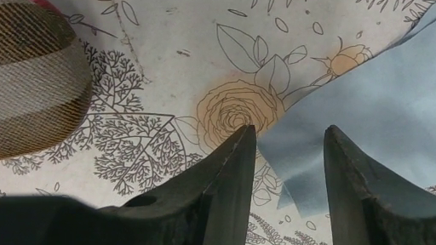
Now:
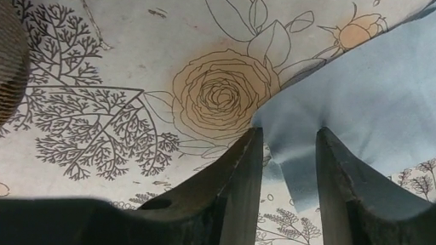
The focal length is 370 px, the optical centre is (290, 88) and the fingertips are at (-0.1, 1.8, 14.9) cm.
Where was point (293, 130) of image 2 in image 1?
[300, 146]
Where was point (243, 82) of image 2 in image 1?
[253, 107]
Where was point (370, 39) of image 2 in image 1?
[357, 65]
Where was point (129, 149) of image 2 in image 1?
[164, 167]
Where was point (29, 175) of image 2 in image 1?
[88, 190]
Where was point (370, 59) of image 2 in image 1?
[361, 81]
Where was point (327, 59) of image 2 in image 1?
[322, 85]
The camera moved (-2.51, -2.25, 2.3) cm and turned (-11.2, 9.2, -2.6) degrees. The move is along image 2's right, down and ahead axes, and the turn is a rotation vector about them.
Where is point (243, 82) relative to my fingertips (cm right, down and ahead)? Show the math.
Same point in image 1: (253, 107)
Lens distortion: small
Corrected for the turn = (253, 107) rotated by (11.2, -9.2, 2.6) degrees = (191, 30)
Parallax in x = 191 - 243 = -52 px
Pixels from centre = 191 - 290 = -99 px
Depth = (focal length * move right - pixels from centre * move ahead) / parallax = (370 * (-2.51) - (-99) * 2.3) / (-52) = (-928.7 - (-227.7)) / (-52) = -701 / (-52) = 13.5 cm
Right of the camera = (x - centre x) * depth / focal length = (243 - 290) * 13.5 / 370 = -1.7 cm
Down from the camera = (y - centre y) * depth / focal length = (82 - 88) * 13.5 / 370 = -0.2 cm
From the fingertips = (right, down, depth) - fingertips = (-1.7, -0.2, 13.5) - (-0.1, 1.8, 14.9) = (-1.6, -2.0, -1.4) cm
Between the fingers? no
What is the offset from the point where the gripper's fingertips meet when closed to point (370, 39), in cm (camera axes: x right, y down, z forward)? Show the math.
Same point in image 1: (357, 65)
Lens distortion: small
Corrected for the turn = (357, 65) rotated by (11.2, -9.2, 2.6) degrees = (300, -7)
Parallax in x = 300 - 370 = -70 px
Pixels from centre = 300 - 290 = 10 px
Depth = (focal length * move right - pixels from centre * move ahead) / parallax = (370 * (-2.51) - 10 * 2.3) / (-70) = (-928.7 - 23) / (-70) = -951.7 / (-70) = 13.6 cm
Right of the camera = (x - centre x) * depth / focal length = (370 - 290) * 13.6 / 370 = 2.9 cm
Down from the camera = (y - centre y) * depth / focal length = (39 - 88) * 13.6 / 370 = -1.8 cm
From the fingertips = (right, down, depth) - fingertips = (2.9, -1.8, 13.6) - (-0.1, 1.8, 14.9) = (3.0, -3.6, -1.3) cm
Between the fingers? no
